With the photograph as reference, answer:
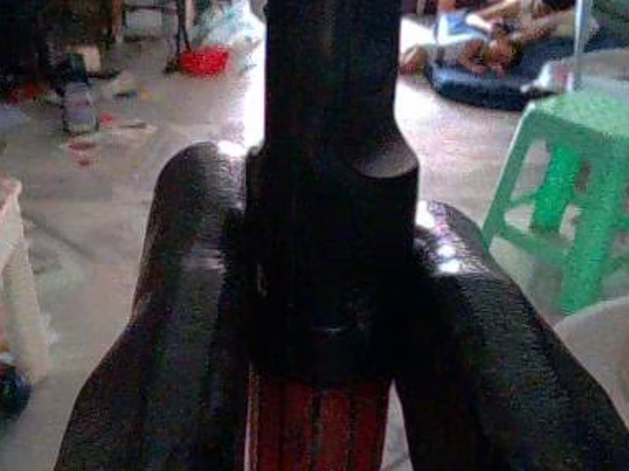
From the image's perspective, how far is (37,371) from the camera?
1265 mm

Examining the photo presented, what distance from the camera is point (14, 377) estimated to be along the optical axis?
1.194 m

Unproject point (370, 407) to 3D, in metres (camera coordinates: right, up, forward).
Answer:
(0.007, -0.023, 0.092)

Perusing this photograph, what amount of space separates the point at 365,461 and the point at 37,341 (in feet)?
4.202

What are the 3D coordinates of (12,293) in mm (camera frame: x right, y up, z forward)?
(-531, -102, 1163)

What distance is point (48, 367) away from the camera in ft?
4.273

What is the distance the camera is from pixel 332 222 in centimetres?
7.8

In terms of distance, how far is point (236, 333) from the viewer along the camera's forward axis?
7.0cm

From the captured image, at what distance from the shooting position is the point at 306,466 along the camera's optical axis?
91 millimetres

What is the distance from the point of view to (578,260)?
1514 mm

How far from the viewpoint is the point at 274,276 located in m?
0.082

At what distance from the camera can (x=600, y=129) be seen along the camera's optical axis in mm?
1464

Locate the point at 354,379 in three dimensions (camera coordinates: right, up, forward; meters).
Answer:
(0.005, -0.018, 0.087)

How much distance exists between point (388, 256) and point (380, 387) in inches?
0.79
